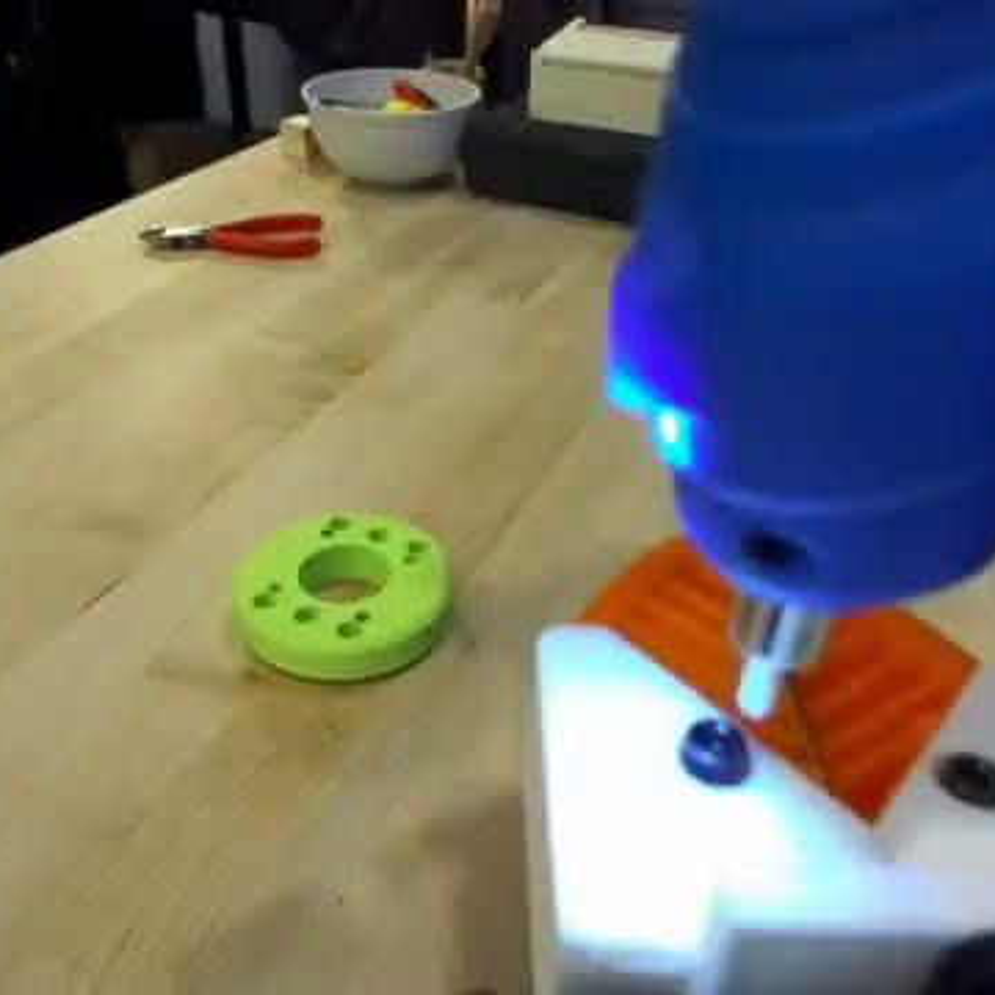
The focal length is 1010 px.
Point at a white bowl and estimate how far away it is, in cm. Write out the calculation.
Position in the image: (391, 147)
Endpoints: (313, 127), (462, 127)
Size in pixels = 462 − 313 = 149 px
Physical size ≈ 12.3 cm
Distance = focal length × physical size ÷ size in pixels = 1010 × 12.3 ÷ 149 = 83.4 cm
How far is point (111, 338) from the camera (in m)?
0.62
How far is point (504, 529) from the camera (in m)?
0.47
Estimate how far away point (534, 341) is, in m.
0.64
